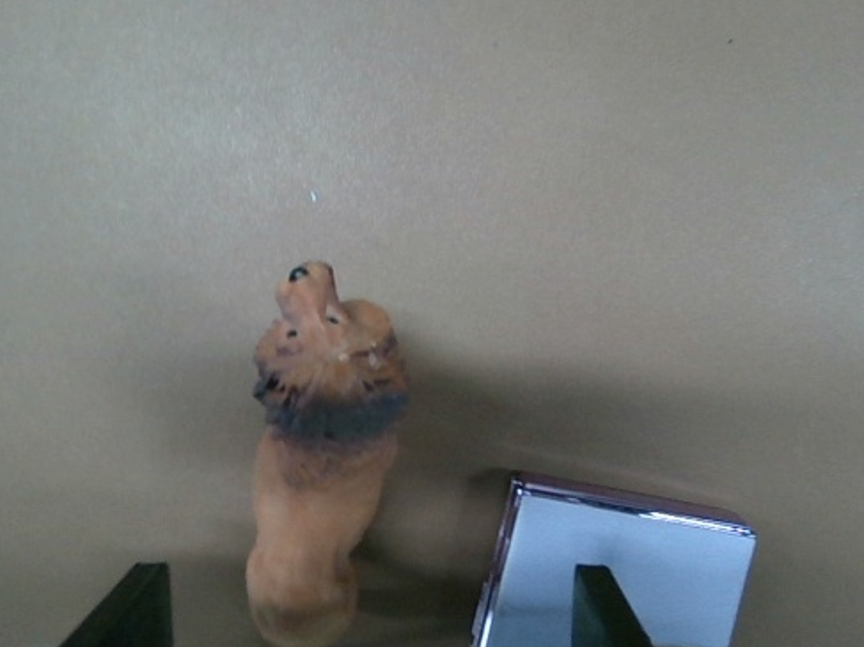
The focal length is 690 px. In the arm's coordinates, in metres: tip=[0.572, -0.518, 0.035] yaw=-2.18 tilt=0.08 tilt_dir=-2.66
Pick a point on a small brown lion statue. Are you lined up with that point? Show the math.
Small brown lion statue: pixel (314, 474)
Where the gripper would land: (373, 511)
Offset right in the picture: about -0.012 m
Offset up in the picture: about 0.031 m
Picture right, in the arm's axes = (cos(yaw), sin(yaw)) = (cos(-2.18), sin(-2.18)) = (-0.572, -0.820)
Picture up, in the arm's axes = (-sin(yaw), cos(yaw)) = (0.820, -0.572)
Move = offset right * picture right + offset up * picture up = -0.012 * (-0.572, -0.820) + 0.031 * (0.820, -0.572) = (0.032, -0.008) m
New position = tip + move = (0.572, -0.518) + (0.032, -0.008) = (0.604, -0.526) m
Distance to move = sqrt(0.032^2 + (-0.008)^2) = 0.033 m
Lined up (within 0.02 m)? 0.033 >= 0.02, so no
